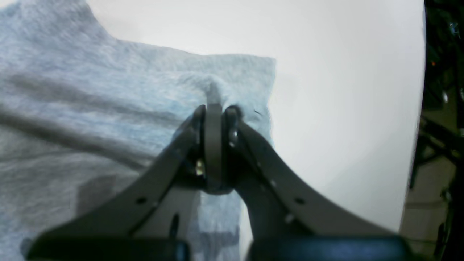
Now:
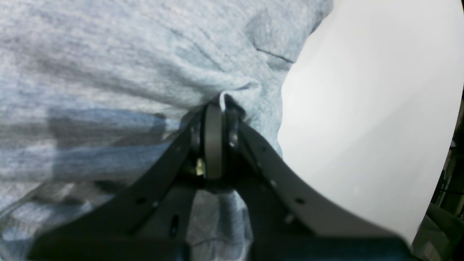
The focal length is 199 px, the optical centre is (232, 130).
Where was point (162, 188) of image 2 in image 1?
on the gripper
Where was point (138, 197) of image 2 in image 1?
on the gripper
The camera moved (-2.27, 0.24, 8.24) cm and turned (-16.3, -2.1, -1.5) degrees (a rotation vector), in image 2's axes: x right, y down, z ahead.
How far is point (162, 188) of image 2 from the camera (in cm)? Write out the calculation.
In image 1: it moves with the camera, so can't triangulate
Depth by eye ≈ 6.3 cm
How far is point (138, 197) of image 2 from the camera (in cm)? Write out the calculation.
In image 1: it moves with the camera, so can't triangulate
Depth by eye ≈ 6.0 cm
